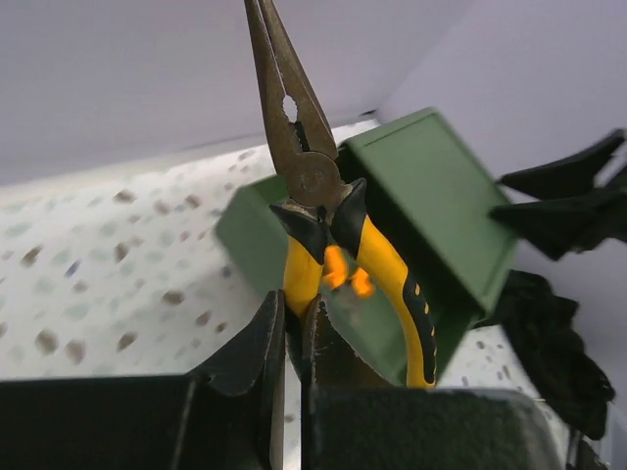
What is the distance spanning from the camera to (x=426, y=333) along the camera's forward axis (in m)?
0.143

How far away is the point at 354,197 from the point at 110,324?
1.036ft

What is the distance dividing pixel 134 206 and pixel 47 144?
9.8 cm

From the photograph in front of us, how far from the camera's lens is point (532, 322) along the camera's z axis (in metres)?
0.736

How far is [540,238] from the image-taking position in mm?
389

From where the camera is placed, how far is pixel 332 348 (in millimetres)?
91

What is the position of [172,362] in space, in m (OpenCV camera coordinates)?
(-0.141, 0.120, 0.364)

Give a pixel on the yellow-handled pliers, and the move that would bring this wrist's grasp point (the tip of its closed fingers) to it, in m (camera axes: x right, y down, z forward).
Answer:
(299, 162), offset (0.002, -0.049, -0.026)

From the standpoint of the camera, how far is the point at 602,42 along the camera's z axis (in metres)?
0.628

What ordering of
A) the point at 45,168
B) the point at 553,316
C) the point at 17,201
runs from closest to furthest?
the point at 17,201 → the point at 45,168 → the point at 553,316

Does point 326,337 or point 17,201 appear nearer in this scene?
point 326,337

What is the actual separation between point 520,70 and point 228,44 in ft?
1.892

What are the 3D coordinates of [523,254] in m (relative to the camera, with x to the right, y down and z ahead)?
(0.439, 0.034, 0.817)

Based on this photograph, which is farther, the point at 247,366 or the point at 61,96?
the point at 61,96

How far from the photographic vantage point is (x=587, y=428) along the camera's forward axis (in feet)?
2.166

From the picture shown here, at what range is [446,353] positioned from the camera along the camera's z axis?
1.017ft

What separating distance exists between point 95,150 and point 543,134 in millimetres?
747

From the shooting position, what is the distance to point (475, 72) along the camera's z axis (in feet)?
2.482
